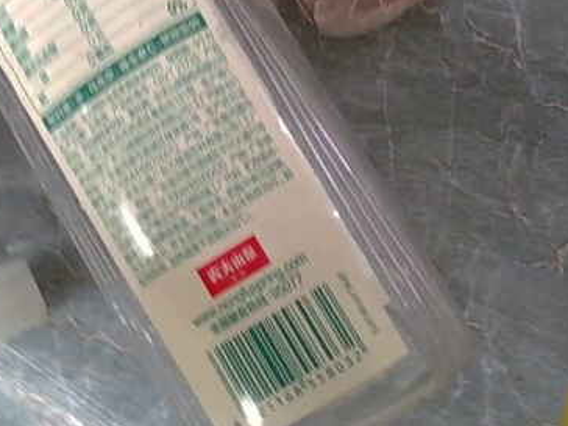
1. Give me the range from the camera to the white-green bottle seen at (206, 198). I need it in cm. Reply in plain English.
The white-green bottle seen at (206, 198) has a depth from the camera of 11 cm.
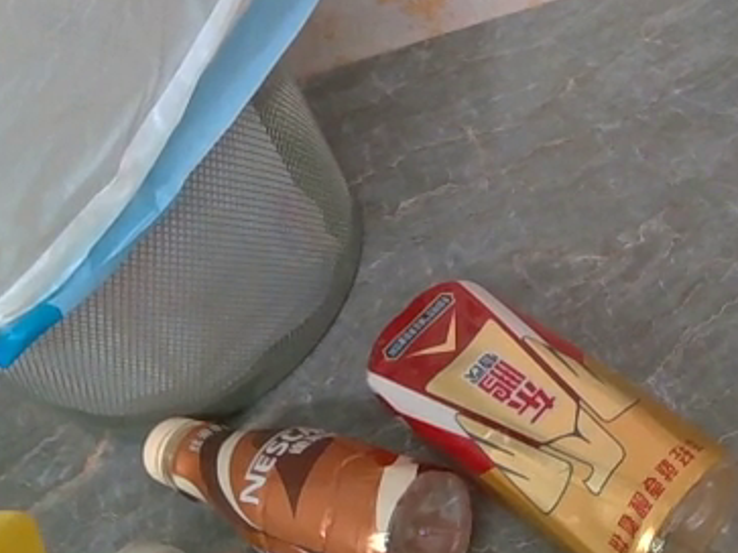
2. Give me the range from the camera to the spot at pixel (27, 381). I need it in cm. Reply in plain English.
The spot at pixel (27, 381) has a depth from the camera of 38 cm.
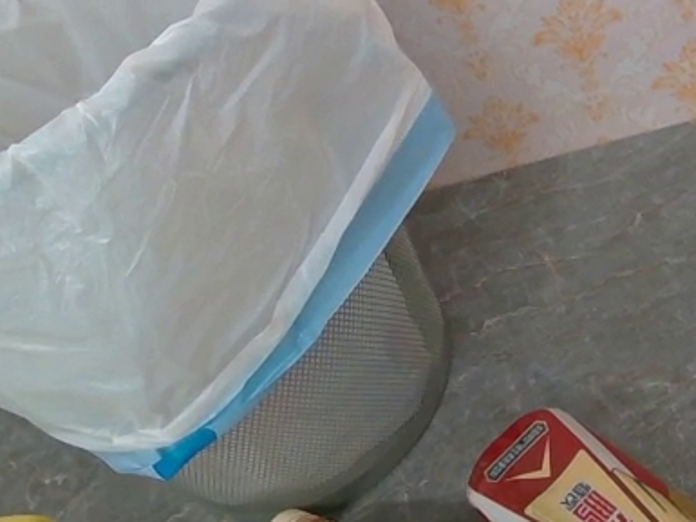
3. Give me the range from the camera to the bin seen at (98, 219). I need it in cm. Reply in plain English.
The bin seen at (98, 219) has a depth from the camera of 23 cm.
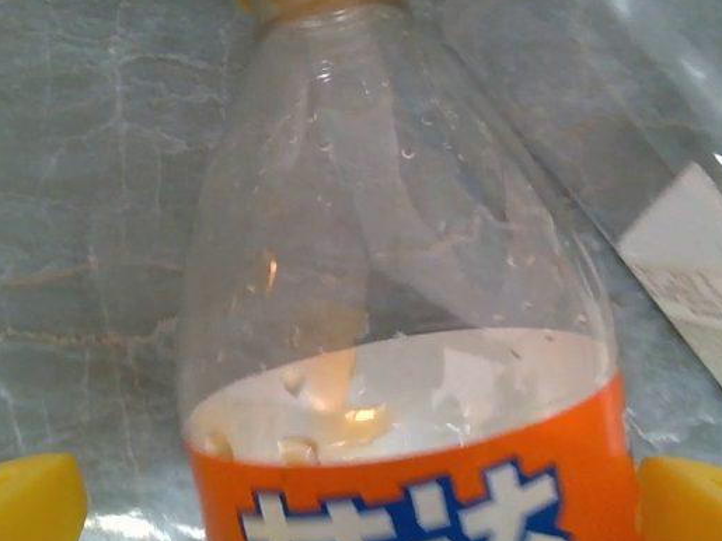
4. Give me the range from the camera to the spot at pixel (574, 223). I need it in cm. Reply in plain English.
The spot at pixel (574, 223) has a depth from the camera of 14 cm.
